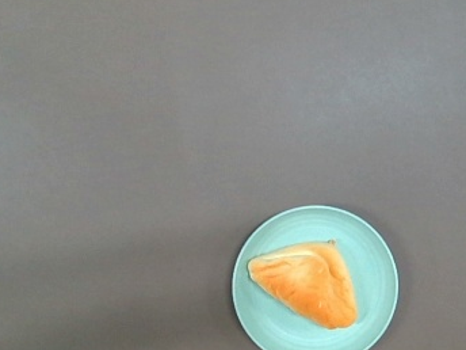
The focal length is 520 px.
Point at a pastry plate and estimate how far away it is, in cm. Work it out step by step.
Position in the image: (291, 338)
Edge pixels: (233, 286), (397, 286)
Span in pixels = 397 - 233 = 164 px
True span: about 19.8 cm
Depth = focal length * true span / span in pixels = 520 * 19.8 / 164 = 62.8 cm
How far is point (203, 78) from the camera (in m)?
0.627
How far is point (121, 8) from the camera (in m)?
0.620
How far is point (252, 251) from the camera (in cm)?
63.2
